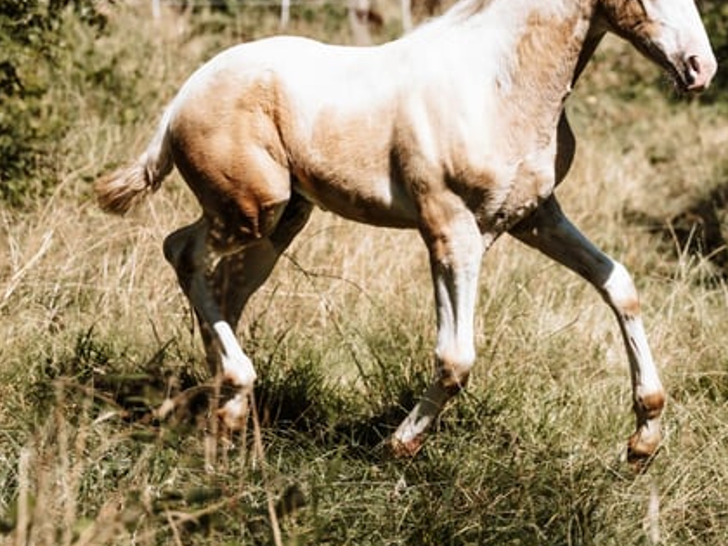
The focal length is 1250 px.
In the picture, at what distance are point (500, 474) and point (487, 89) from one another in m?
1.31

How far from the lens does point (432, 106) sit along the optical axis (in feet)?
13.7

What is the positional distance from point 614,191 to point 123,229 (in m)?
3.70

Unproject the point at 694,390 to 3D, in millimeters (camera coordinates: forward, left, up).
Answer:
(5391, -1443, -518)

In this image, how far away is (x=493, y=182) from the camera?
4086mm

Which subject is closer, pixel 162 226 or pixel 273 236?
pixel 273 236

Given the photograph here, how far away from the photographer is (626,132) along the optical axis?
427 inches

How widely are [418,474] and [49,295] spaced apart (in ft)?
7.33

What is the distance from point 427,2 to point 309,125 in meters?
9.79

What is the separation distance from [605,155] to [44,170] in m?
4.29

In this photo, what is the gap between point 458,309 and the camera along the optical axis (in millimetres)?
4199

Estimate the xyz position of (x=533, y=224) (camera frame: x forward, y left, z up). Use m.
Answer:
(4.42, -0.60, 0.17)

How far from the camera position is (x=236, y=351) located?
4.59 meters

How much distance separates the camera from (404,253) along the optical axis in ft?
21.5

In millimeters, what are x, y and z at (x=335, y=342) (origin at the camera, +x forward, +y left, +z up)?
(5556, 124, -305)

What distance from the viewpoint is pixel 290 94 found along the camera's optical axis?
4.39 m

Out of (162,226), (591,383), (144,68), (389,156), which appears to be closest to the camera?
(389,156)

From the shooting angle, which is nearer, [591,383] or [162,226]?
[591,383]

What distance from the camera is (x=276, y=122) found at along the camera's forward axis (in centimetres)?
442

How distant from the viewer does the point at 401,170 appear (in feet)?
13.9

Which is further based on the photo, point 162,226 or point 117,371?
point 162,226

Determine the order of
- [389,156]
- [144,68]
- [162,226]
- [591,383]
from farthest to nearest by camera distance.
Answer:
[144,68] → [162,226] → [591,383] → [389,156]

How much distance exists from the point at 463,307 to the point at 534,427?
74cm
